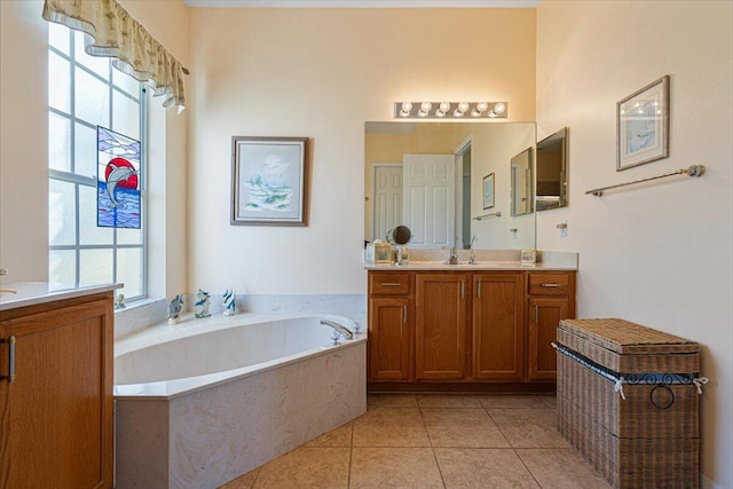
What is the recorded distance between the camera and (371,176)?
294 cm

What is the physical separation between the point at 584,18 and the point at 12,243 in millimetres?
3264

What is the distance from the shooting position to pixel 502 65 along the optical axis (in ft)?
9.71

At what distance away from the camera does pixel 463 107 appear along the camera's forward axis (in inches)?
115

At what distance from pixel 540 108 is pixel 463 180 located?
2.73 ft

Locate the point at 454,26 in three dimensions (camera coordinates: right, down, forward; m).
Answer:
(0.70, -1.73, 2.95)

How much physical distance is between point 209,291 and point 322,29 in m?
2.27

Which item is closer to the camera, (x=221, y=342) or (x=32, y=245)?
(x=32, y=245)

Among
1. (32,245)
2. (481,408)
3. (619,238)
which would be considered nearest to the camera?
(32,245)

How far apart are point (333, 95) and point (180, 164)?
131cm

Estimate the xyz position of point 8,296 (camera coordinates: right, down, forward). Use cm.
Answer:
(-107, 15, 110)

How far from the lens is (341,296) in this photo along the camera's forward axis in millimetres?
2961

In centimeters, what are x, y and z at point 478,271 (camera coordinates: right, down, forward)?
(75, 18, 248)

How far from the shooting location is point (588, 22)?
2.29 m

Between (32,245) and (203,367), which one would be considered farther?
(203,367)

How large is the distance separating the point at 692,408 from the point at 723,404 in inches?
4.2

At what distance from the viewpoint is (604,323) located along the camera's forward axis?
1.93 m

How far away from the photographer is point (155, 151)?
8.71 feet

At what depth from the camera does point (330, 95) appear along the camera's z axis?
116 inches

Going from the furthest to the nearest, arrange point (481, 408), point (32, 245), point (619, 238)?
point (481, 408), point (619, 238), point (32, 245)

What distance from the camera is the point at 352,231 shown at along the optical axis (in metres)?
2.96

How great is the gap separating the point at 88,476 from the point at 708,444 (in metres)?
2.36

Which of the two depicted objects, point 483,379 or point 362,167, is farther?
point 362,167
